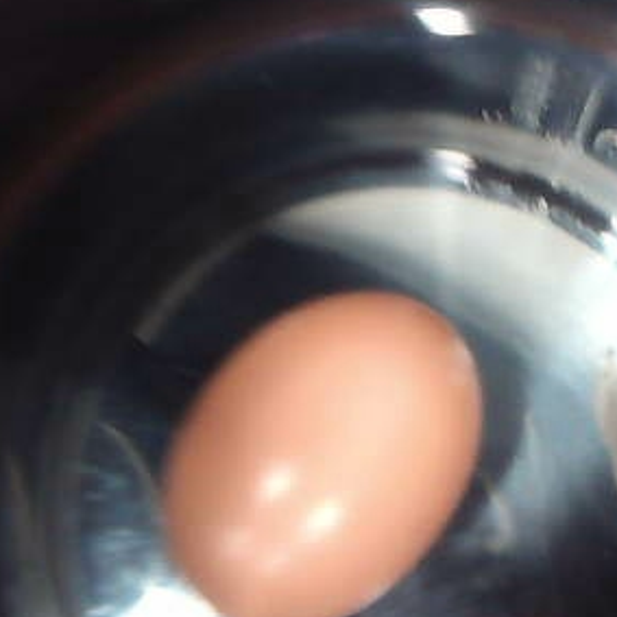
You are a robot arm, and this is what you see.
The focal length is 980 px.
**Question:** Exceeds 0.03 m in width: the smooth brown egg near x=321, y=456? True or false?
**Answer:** true

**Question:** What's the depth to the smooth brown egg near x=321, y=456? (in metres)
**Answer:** 0.140

